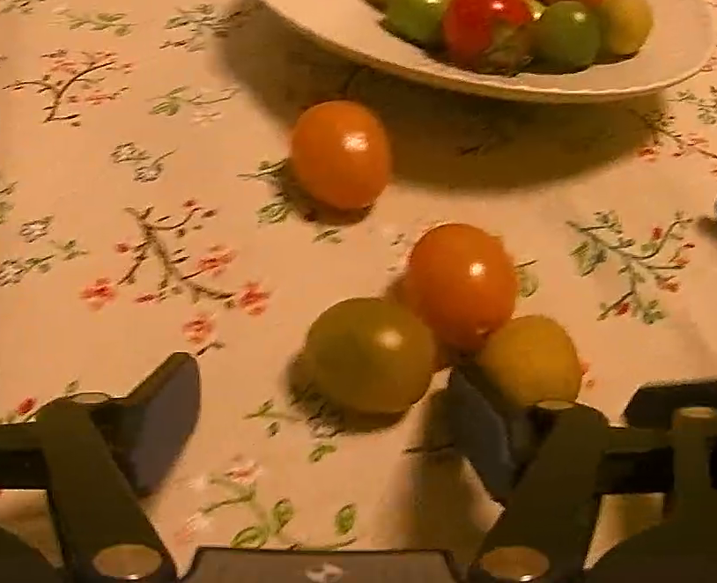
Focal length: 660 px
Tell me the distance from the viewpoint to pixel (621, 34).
The estimated depth of pixel (621, 34) from the camera is 24 centimeters.
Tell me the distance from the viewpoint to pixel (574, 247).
The estimated depth of pixel (574, 247) from the camera is 20 centimeters.
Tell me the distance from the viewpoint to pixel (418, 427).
The estimated depth of pixel (418, 427) from the camera is 16 centimeters.
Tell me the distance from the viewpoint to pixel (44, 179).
The estimated depth of pixel (44, 179) from the camera is 21 centimeters.
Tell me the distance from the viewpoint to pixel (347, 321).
The estimated depth of pixel (347, 321) from the camera is 15 centimeters.
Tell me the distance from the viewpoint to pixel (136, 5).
The estimated depth of pixel (136, 5) from the camera is 30 centimeters.
